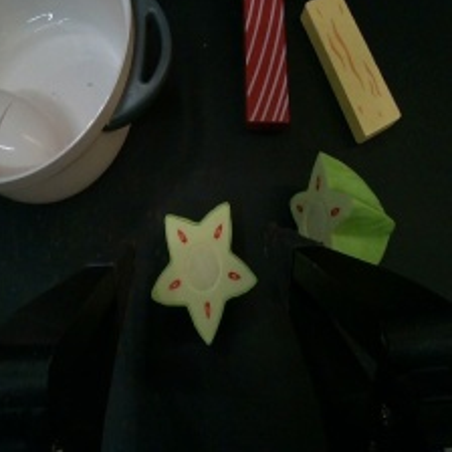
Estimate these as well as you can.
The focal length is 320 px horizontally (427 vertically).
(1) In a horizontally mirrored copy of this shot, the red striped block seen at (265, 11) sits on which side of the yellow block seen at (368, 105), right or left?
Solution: Right
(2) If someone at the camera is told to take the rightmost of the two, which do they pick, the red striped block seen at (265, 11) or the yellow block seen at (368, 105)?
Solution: The yellow block
